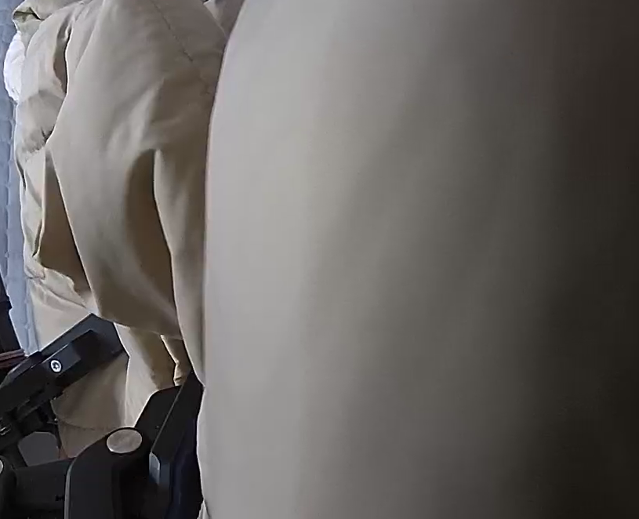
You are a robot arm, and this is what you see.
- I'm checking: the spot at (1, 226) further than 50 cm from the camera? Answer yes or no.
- yes
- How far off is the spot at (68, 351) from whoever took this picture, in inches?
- 6.5 in
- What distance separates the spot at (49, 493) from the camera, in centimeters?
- 7.4 cm
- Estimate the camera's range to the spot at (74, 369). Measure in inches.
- 6.7 in
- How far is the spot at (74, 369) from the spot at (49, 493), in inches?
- 4.1 in
